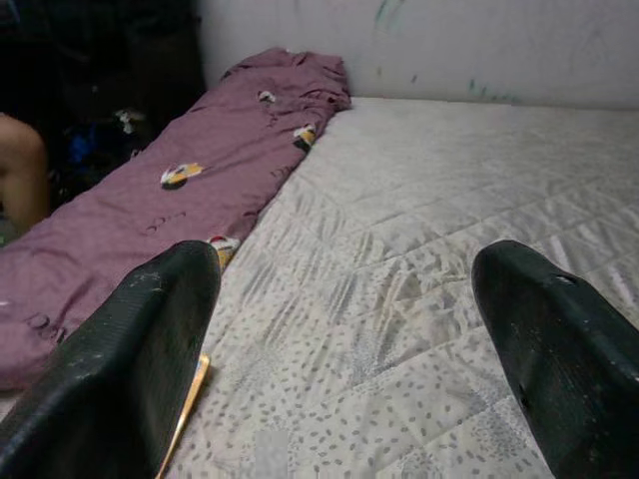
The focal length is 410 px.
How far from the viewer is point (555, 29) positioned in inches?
45.62

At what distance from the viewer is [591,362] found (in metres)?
0.061

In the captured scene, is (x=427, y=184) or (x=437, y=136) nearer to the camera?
(x=427, y=184)

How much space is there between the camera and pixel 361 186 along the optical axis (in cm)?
89.4

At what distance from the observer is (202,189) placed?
2.844ft

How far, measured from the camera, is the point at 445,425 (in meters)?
0.447

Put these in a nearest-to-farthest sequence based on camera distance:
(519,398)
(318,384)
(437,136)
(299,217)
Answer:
(519,398) < (318,384) < (299,217) < (437,136)

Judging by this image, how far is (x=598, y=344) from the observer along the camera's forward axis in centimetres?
6.1

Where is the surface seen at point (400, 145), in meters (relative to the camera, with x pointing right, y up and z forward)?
(0.205, 0.248, 1.057)

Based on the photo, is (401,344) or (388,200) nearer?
(401,344)

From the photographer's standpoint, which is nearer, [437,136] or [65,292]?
[65,292]

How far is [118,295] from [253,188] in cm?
81.2

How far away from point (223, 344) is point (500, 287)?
51.5 cm

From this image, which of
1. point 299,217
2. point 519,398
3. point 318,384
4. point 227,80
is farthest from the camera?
point 227,80

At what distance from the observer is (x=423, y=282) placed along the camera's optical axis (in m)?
0.635

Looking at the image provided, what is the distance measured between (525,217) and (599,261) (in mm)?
152

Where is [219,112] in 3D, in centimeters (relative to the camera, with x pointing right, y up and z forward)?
(-29.8, 37.3, 118.0)

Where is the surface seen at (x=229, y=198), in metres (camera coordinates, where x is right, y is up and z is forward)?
(-0.188, 0.087, 0.829)

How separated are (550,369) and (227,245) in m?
0.671

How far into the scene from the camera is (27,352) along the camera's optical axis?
49.8 centimetres

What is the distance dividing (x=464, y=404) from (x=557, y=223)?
1.478 ft

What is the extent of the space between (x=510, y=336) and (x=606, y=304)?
2.2cm

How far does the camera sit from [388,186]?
88.9 centimetres
